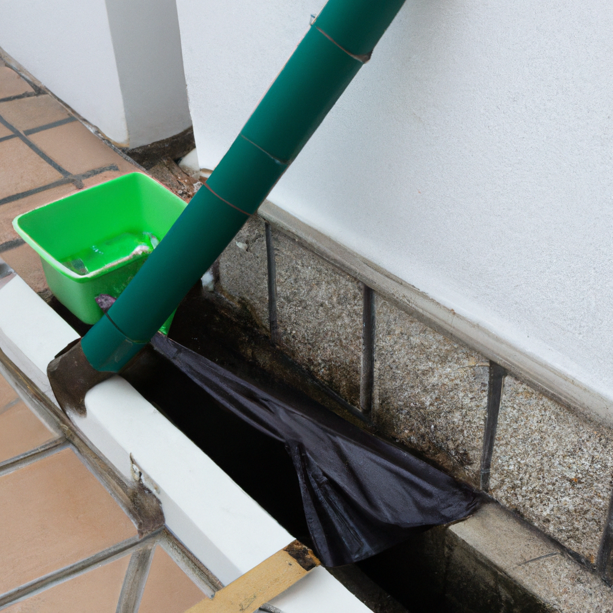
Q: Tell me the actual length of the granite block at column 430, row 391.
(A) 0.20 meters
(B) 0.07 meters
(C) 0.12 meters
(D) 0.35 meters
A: D
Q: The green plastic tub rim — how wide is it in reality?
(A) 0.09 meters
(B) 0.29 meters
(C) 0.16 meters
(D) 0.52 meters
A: B
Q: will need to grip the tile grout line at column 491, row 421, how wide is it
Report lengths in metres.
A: 0.02 meters.
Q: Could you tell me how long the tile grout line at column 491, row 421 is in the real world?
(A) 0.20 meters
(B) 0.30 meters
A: A
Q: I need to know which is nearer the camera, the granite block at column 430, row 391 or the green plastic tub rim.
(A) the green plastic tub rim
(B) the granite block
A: B
